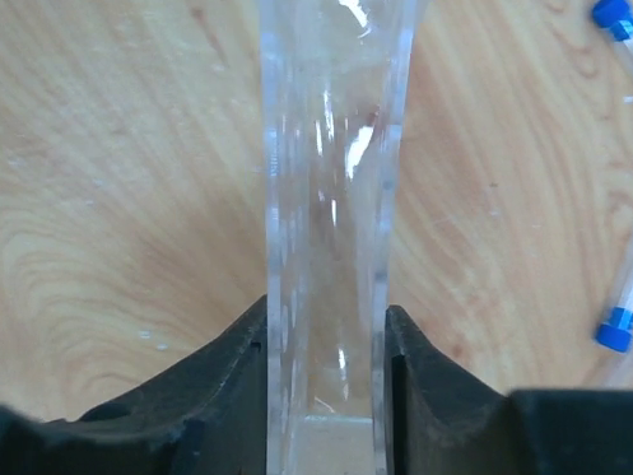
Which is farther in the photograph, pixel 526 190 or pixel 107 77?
pixel 526 190

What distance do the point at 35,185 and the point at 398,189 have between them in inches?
4.72

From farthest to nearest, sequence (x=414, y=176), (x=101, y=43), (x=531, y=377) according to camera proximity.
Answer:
(x=531, y=377), (x=414, y=176), (x=101, y=43)

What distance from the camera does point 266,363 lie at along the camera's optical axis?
0.128 meters

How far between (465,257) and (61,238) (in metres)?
0.142

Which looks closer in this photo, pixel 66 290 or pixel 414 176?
pixel 66 290

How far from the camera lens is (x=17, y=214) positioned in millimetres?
174

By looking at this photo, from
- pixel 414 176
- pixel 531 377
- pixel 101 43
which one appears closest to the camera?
pixel 101 43

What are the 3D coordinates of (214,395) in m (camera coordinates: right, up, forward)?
(-0.016, -0.024, 0.085)

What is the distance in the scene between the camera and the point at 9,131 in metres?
0.171

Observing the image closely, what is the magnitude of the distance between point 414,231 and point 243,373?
11.6 cm

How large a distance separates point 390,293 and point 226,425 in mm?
123

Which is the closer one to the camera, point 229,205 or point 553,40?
point 229,205

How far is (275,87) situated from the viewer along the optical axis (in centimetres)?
18.2

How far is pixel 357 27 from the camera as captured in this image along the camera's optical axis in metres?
0.177

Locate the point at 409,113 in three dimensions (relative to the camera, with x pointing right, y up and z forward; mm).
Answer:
(34, 45, 199)

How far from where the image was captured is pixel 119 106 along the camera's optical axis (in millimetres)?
177

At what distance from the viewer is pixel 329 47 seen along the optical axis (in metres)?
0.177

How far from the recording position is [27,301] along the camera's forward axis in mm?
177

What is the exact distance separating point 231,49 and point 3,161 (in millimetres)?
78

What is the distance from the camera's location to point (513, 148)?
0.210m

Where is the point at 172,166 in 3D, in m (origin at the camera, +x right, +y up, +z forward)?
(-0.047, 0.023, 0.183)

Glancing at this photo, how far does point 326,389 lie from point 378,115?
0.311ft
